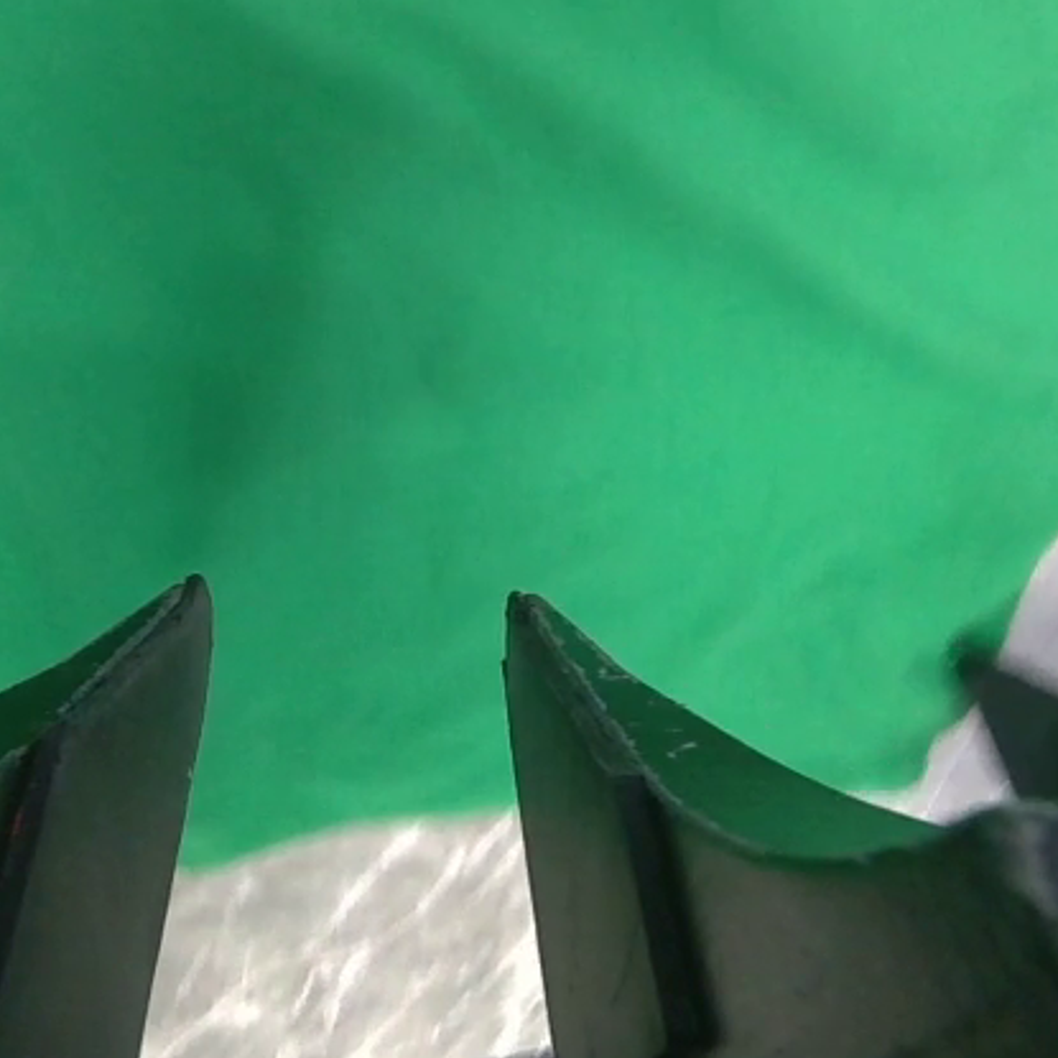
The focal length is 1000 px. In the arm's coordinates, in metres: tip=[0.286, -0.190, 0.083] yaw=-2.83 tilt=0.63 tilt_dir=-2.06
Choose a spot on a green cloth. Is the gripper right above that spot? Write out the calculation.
Green cloth: pixel (679, 256)
Spot straight below the gripper: (214, 443)
Offset right in the picture ≈ 0.112 m
Offset up in the picture ≈ 0.029 m
Picture right, in the arm's axes = (cos(yaw), sin(yaw)) = (cos(-2.83), sin(-2.83)) = (-0.952, -0.307)
Picture up, in the arm's axes = (-sin(yaw), cos(yaw)) = (0.307, -0.952)
Move = offset right · picture right + offset up · picture up = 0.112 · (-0.952, -0.307) + 0.029 · (0.307, -0.952) = (-0.098, -0.062) m
Goal = tip + move = (0.286, -0.190) + (-0.098, -0.062) = (0.188, -0.252) m
Length of the move = √((-0.098)² + (-0.062)²) = 0.116 m
Lined up (within 0.02 m)? 0.116 ≥ 0.02, so no
